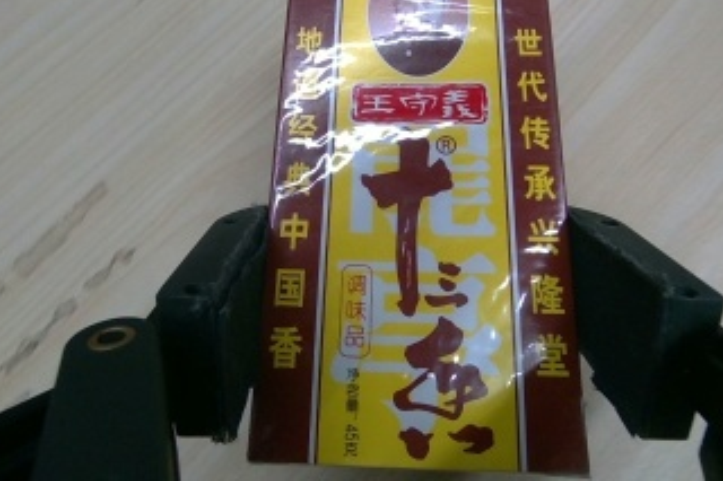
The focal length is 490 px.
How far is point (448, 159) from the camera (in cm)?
8.6
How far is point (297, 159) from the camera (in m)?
0.09
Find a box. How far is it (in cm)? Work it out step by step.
Position in the image: (421, 362)
Edge pixels: (273, 197), (565, 207)
Size in pixels = √((565 - 273)² + (207 - 197)²) = 292 px
Real size ≈ 5.0 cm
Depth = focal length · real size / size in pixels = 490 · 5.0 / 292 = 8.4 cm
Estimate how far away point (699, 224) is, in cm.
13.1
